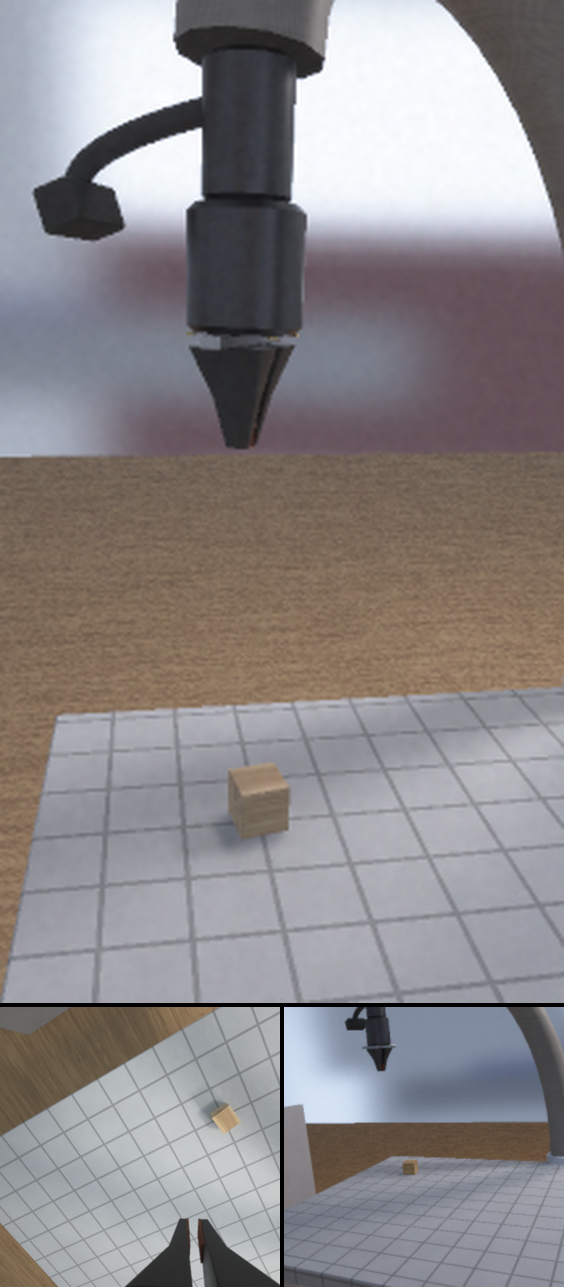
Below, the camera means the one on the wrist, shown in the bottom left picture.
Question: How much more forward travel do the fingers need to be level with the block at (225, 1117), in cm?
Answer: 24.3

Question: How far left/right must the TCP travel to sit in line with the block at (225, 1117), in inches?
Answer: right by 2.6

